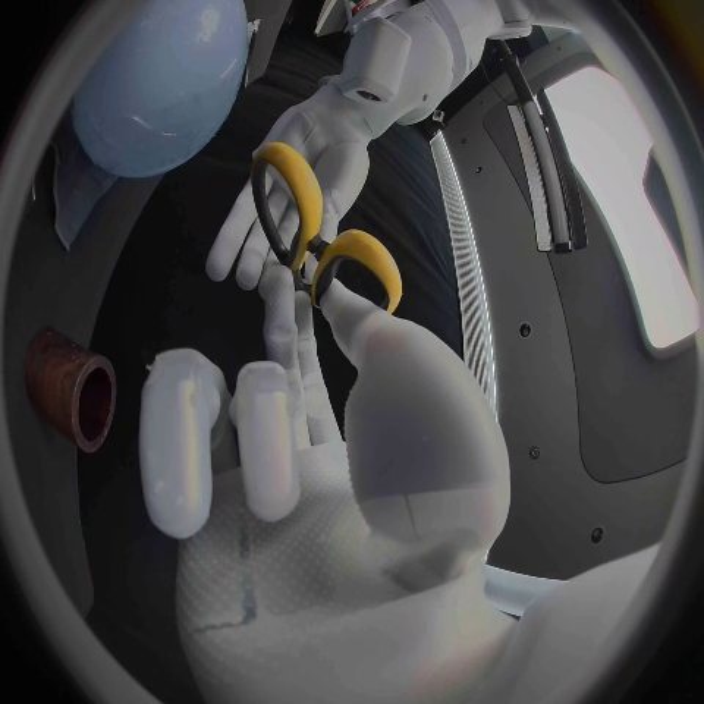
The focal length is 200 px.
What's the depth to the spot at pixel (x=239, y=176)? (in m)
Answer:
0.615 m
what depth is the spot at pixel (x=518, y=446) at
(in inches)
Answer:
38.2 in
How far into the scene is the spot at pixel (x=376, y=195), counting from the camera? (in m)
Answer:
1.080 m
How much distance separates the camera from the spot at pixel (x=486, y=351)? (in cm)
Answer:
127.7 cm
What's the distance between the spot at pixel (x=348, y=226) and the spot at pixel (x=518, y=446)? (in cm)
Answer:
152.0 cm
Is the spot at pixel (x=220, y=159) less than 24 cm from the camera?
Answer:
no
